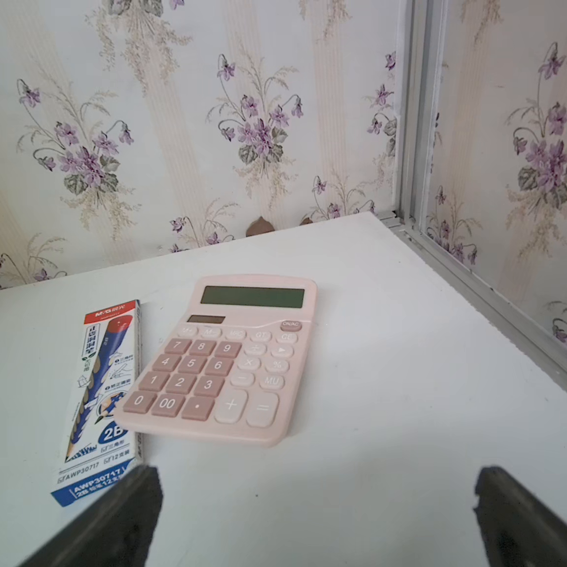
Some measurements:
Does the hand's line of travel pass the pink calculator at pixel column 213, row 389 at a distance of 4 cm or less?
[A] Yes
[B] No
[B] No
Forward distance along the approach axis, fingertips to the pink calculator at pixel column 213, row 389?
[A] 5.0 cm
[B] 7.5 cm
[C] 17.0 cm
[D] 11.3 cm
[D] 11.3 cm
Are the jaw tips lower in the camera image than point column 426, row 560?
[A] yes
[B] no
[B] no
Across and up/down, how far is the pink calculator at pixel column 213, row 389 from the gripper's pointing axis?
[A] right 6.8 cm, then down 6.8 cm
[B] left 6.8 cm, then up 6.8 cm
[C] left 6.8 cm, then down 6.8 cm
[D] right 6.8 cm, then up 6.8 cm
[C] left 6.8 cm, then down 6.8 cm
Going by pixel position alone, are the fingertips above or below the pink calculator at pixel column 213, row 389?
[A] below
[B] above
[A] below
